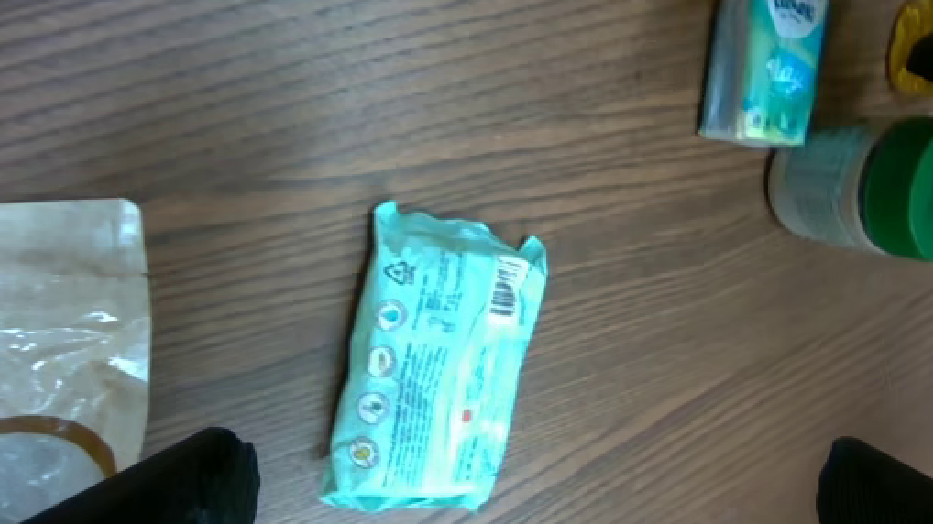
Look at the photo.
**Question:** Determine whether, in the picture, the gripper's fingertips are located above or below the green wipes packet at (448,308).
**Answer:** below

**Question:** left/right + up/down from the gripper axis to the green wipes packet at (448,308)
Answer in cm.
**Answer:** 3.3 cm left, then 5.5 cm down

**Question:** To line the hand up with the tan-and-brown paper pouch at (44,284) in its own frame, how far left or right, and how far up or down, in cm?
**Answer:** 16.0 cm left, then 2.3 cm down

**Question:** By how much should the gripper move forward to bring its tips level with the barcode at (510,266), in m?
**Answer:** 0.156 m

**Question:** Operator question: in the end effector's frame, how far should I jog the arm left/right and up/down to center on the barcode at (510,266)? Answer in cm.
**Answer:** 0.8 cm left, then 4.6 cm down

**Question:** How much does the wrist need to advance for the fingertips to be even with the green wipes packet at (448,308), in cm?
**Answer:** 13.7 cm

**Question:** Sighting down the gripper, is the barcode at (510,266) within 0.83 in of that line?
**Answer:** no

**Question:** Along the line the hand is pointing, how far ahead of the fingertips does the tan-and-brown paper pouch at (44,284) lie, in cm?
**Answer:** 9.9 cm

